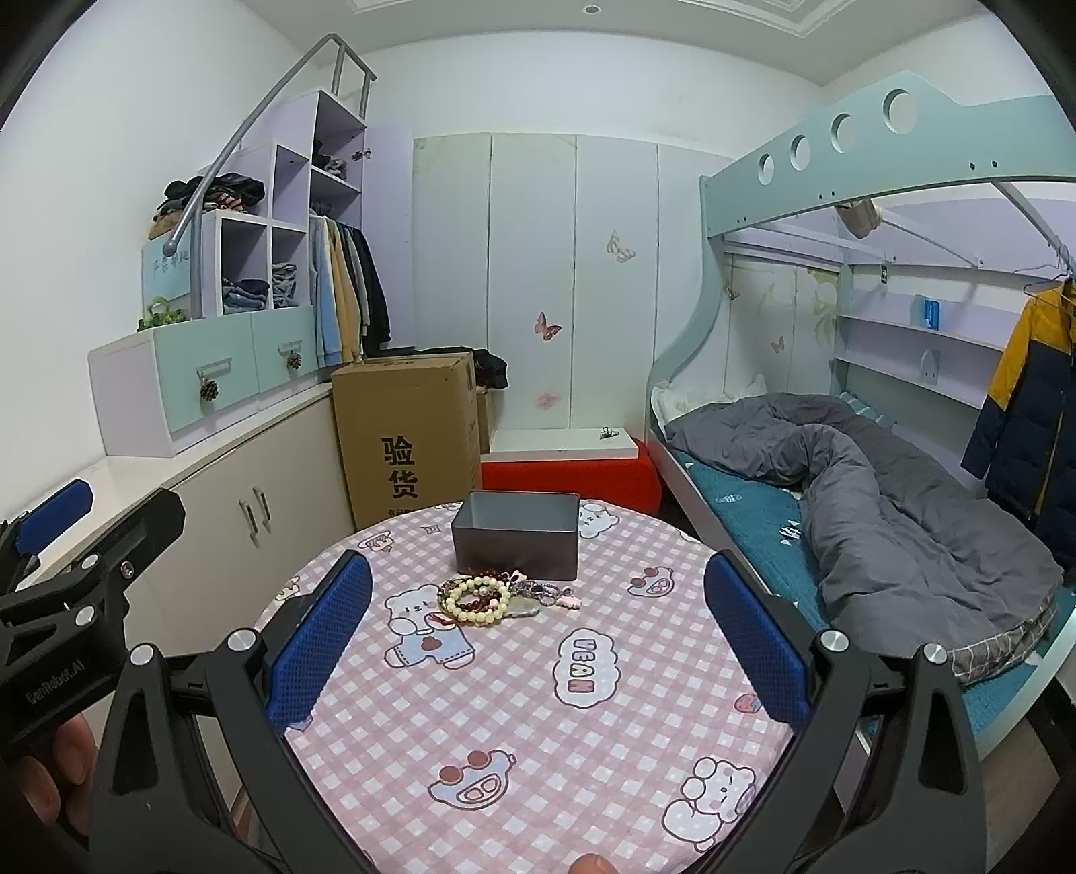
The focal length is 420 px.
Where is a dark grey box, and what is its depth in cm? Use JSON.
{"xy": [528, 532], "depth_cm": 44.6}
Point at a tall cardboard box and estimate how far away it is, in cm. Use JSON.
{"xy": [405, 414], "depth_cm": 127.0}
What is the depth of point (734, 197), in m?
1.35
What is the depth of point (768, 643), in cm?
7.1
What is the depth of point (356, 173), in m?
1.52
